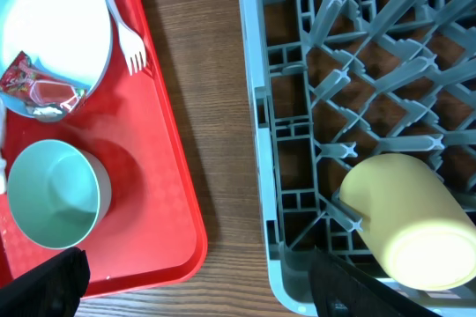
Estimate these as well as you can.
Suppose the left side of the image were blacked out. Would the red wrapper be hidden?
yes
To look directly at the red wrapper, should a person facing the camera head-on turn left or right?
right
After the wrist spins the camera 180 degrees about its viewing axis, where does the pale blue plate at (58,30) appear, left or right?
right
